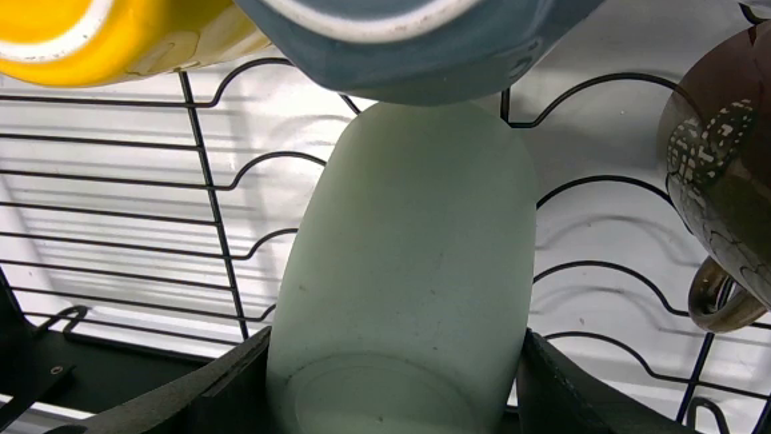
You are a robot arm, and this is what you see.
(1) After turning the image 90 degrees counterclockwise, is the dark brown mug seen at [756, 122] above or below the pale green tumbler seen at [402, 311]?
A. above
B. below
Solution: A
(2) If the picture loses rows of pixels from its bottom, does the glossy yellow mug seen at [87, 20] outlast the pale green tumbler seen at [402, 311]?
A. yes
B. no
Solution: A
(3) Would it be wrong to say the dark brown mug seen at [756, 122] is in the right half of the picture?
A. no
B. yes
Solution: A
(4) If my eyes are on the glossy yellow mug seen at [87, 20] and I'm where the camera is, should I glance left or right to spot the pale green tumbler seen at [402, 311]?
A. left
B. right
Solution: B
(5) If this image were a map with north pointing down, which of the glossy yellow mug seen at [87, 20] or the dark brown mug seen at [756, 122] would lie further north?
A. the glossy yellow mug
B. the dark brown mug
Solution: B
